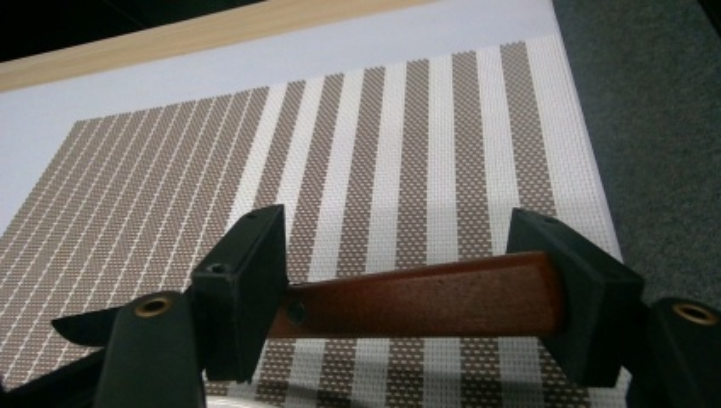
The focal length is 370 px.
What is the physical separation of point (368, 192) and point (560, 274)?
95mm

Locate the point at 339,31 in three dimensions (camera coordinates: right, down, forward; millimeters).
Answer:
(-13, -106, 227)

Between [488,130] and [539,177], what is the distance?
0.03m

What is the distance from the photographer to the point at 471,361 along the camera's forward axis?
115mm

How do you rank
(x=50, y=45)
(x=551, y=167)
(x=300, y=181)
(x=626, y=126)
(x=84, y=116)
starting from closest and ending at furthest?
(x=551, y=167), (x=300, y=181), (x=84, y=116), (x=626, y=126), (x=50, y=45)

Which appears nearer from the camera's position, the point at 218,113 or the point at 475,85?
the point at 475,85

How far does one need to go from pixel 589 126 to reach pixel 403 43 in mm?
998

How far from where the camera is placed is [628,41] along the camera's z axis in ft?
3.60

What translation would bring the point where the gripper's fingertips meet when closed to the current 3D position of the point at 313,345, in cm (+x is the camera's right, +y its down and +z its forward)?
(-2.5, 4.4, 1.8)

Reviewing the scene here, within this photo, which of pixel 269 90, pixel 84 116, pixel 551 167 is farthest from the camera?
pixel 84 116

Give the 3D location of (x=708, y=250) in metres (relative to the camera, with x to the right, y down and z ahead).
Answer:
(0.740, 0.100, 0.781)

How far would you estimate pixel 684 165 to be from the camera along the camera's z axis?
34.47 inches

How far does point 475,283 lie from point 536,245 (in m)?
0.02

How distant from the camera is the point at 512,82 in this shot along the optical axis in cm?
16.8

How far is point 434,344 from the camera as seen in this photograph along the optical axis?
0.395 feet

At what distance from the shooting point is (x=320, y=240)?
15.3 cm

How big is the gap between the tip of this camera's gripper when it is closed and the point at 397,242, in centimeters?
3.2

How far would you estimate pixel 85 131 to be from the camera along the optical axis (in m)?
0.25

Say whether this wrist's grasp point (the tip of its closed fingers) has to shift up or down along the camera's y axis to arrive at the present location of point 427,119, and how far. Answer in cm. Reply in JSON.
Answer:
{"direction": "up", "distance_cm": 4.5}

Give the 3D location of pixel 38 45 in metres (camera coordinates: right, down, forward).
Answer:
(-1.061, -0.524, 1.213)

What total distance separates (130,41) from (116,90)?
123 mm

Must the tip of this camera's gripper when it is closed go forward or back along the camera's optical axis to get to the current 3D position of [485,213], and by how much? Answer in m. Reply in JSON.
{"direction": "forward", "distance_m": 0.027}

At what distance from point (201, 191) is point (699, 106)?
1231 millimetres

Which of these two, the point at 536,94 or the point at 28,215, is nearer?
the point at 536,94

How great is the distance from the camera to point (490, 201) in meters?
0.14

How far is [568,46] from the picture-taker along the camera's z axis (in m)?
1.15

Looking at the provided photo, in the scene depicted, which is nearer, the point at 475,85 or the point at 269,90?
the point at 475,85
